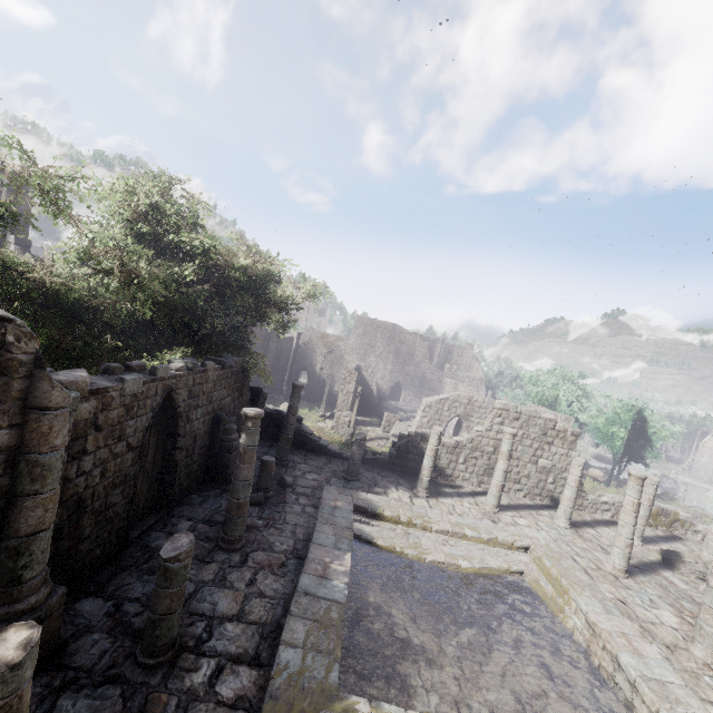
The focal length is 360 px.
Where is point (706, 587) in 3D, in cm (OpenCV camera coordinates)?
(1000, 660, 1017)

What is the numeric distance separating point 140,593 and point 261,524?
4.02 metres

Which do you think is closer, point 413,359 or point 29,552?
point 29,552

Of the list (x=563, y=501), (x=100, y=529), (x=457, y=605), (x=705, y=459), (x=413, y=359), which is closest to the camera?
(x=100, y=529)

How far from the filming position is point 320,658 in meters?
6.96

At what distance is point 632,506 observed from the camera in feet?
43.7

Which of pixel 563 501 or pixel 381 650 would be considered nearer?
pixel 381 650

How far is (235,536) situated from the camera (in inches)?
392

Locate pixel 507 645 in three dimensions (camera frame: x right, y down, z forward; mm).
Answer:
(3904, 7476, 9219)

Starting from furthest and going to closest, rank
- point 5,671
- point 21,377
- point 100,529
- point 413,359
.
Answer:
1. point 413,359
2. point 100,529
3. point 21,377
4. point 5,671

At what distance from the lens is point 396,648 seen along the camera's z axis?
830 centimetres

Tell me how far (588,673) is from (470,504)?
8.40 metres

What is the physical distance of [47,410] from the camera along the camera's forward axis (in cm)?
529

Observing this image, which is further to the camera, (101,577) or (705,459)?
(705,459)

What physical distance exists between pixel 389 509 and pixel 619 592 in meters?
8.30

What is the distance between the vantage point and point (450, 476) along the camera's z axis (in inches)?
770

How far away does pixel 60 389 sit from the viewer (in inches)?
210

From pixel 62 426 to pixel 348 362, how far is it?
35504mm

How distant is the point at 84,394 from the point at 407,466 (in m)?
16.0

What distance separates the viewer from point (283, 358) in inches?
1906

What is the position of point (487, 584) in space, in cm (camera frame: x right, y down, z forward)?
(428, 745, 1166)

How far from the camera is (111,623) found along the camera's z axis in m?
7.15

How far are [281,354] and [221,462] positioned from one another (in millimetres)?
34540
